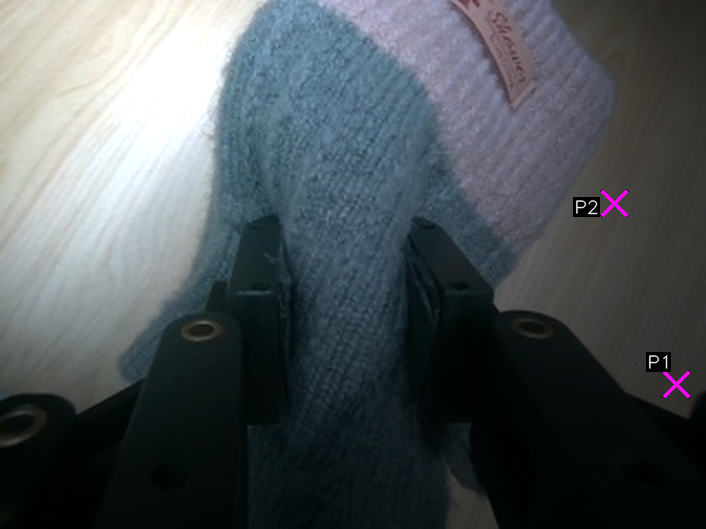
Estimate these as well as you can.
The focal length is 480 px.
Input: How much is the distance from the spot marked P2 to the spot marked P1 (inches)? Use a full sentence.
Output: The estimated distance from the spot marked P1 to the spot marked P2 is 3.6 inches.
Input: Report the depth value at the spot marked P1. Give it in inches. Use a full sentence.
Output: Relative to the camera, the spot marked P1 sits at a depth of 9.6 inches.
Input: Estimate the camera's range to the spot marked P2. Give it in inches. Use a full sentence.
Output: Measured from the camera, the spot marked P2 is 10.2 inches away.
